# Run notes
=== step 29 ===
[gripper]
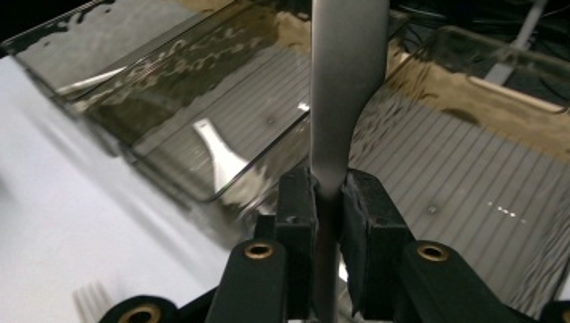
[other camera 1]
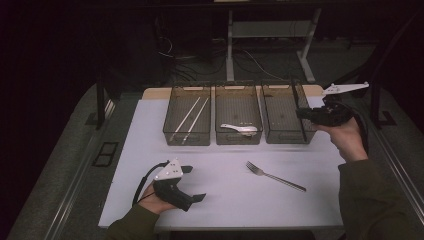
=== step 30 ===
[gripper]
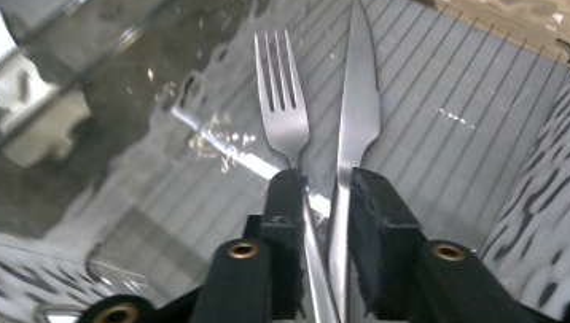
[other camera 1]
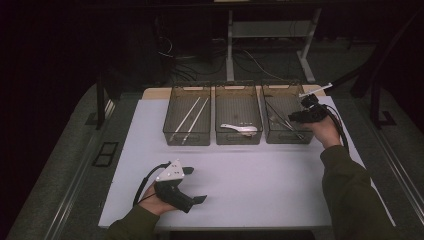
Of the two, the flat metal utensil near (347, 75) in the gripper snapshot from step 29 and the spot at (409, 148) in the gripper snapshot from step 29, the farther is the spot at (409, 148) in the gripper snapshot from step 29.
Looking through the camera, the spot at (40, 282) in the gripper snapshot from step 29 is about 0.274 metres away.
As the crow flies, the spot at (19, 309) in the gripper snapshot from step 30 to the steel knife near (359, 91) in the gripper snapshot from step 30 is 0.167 metres.
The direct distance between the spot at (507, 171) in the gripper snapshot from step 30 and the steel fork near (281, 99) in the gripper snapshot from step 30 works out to 0.122 metres.
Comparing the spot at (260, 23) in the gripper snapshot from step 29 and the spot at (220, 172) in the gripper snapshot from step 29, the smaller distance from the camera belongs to the spot at (220, 172) in the gripper snapshot from step 29.
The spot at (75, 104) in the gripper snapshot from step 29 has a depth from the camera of 0.298 metres.
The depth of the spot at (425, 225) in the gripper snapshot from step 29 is 0.268 metres.
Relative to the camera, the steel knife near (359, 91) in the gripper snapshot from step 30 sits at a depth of 0.189 metres.
